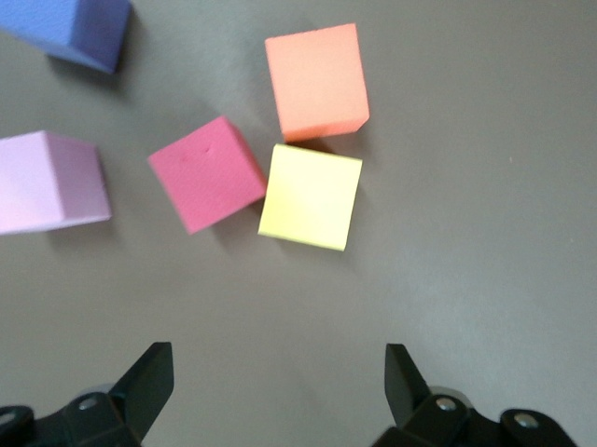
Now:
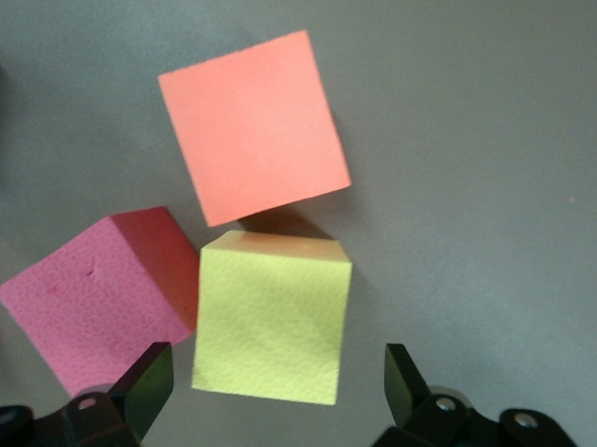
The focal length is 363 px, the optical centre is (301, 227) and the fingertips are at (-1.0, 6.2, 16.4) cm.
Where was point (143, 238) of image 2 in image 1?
[235, 137]
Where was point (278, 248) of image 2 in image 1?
[321, 153]
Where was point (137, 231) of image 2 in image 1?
[234, 131]
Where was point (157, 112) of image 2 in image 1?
[242, 66]
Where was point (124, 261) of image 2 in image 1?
[228, 145]
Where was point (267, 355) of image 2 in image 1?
[306, 214]
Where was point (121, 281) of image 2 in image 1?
[225, 158]
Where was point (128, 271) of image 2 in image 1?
[229, 151]
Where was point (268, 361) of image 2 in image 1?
[306, 219]
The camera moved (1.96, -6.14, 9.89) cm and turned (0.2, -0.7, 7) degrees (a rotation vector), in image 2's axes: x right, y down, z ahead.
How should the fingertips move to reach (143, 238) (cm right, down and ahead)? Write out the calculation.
Match in image 1: (235, 137)
Lens distortion: small
With the camera's turn undone = (235, 137) rotated by (-0.2, 0.7, -7) degrees = (229, 147)
Disparity in y = 147 - 238 = -91 px
Pixels from centre = 147 - 227 = -80 px
Depth = (focal length * move down - pixels from centre * move ahead) / disparity = (363 * (-6.14) - (-80) * 9.89) / (-91) = (-2228.82 - (-791.2)) / (-91) = -1437.62 / (-91) = 15.8 cm
Right of the camera = (x - centre x) * depth / focal length = (143 - 301) * 15.8 / 363 = -6.9 cm
Down from the camera = (y - centre y) * depth / focal length = (238 - 227) * 15.8 / 363 = 0.5 cm
From the fingertips = (right, down, depth) - fingertips = (-6.9, 0.5, 15.8) - (-1.0, 6.2, 16.4) = (-5.9, -5.7, -0.6) cm
Between the fingers? no
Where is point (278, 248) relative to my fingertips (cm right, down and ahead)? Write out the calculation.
Match in image 1: (321, 153)
Lens distortion: small
With the camera's turn undone = (321, 153) rotated by (-0.2, 0.7, -7) degrees = (316, 152)
Disparity in y = 152 - 248 = -96 px
Pixels from centre = 152 - 227 = -75 px
Depth = (focal length * move down - pixels from centre * move ahead) / disparity = (363 * (-6.14) - (-75) * 9.89) / (-96) = (-2228.82 - (-741.75)) / (-96) = -1487.07 / (-96) = 15.5 cm
Right of the camera = (x - centre x) * depth / focal length = (278 - 301) * 15.5 / 363 = -1.0 cm
Down from the camera = (y - centre y) * depth / focal length = (248 - 227) * 15.5 / 363 = 0.9 cm
From the fingertips = (right, down, depth) - fingertips = (-1.0, 0.9, 15.5) - (-1.0, 6.2, 16.4) = (0.0, -5.3, -0.9) cm
Between the fingers? no
